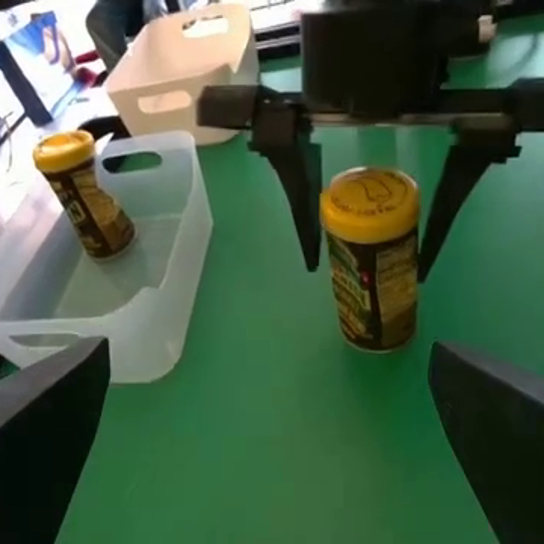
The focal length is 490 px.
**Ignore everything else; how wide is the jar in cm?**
The width across the jar works out to 4.5 centimeters.

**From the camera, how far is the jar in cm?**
In camera coordinates, the jar has a depth of 24.6 centimeters.

